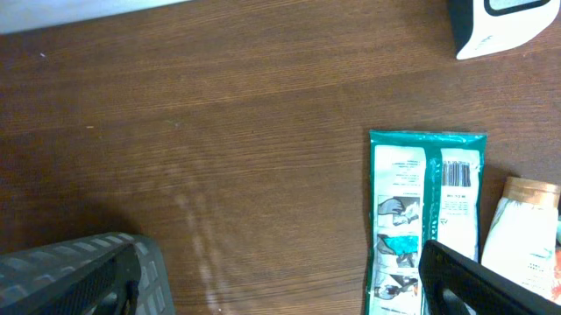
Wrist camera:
Operator: Is the barcode at x=454, y=169 to be moved right or left in the image to line up with the gripper, which stays still?
Robot: left
Operator: Do your fingertips sit left of the green packet at x=427, y=164?
Robot: yes
